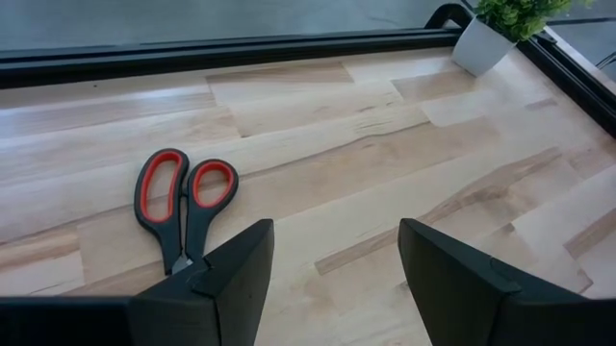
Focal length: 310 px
Given the red-and-black scissors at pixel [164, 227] and the small green potted plant, the closer one to the gripper is the red-and-black scissors.
